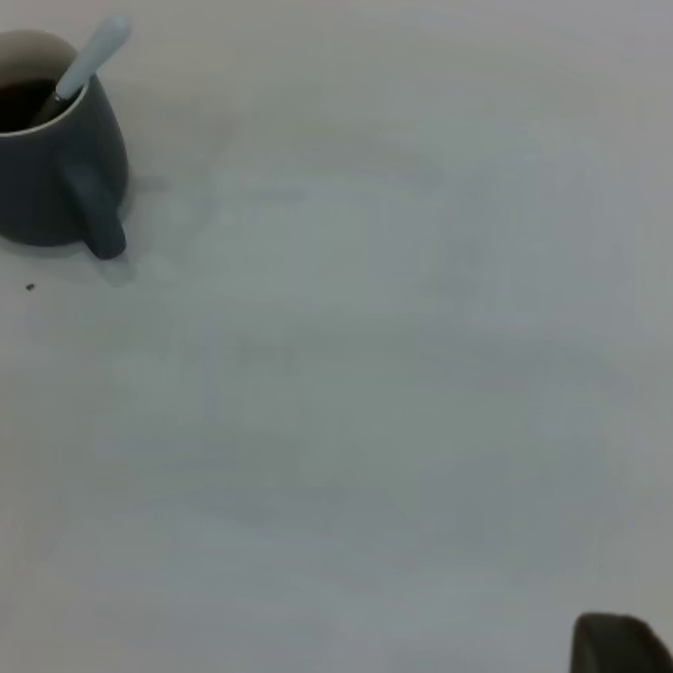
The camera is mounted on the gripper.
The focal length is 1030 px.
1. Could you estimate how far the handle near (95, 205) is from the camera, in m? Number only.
0.547
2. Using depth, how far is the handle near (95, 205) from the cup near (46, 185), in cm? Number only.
2.7
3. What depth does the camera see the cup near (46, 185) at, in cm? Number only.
53.9
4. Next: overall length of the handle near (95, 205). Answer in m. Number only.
0.059
